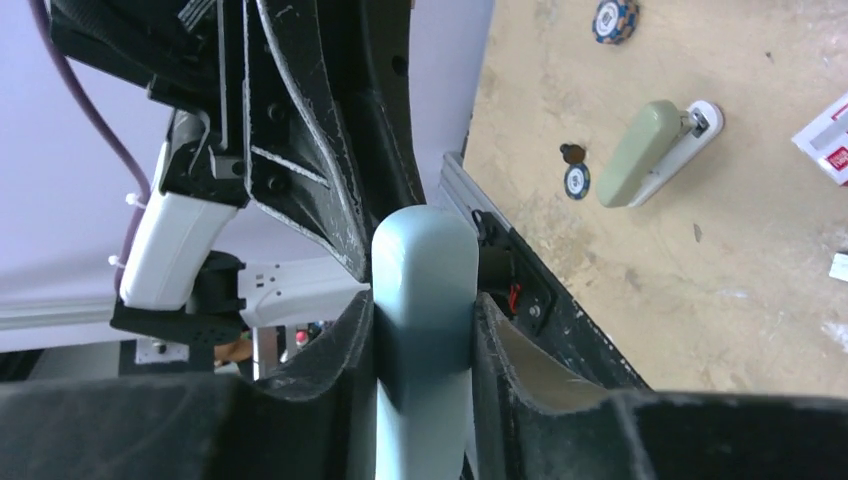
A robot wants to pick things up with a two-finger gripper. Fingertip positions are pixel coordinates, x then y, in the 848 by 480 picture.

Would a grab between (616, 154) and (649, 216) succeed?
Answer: Yes

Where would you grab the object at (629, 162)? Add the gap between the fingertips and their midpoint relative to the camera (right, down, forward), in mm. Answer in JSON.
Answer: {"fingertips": [[653, 206], [661, 89]], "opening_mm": 88, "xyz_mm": [174, -74, 332]}

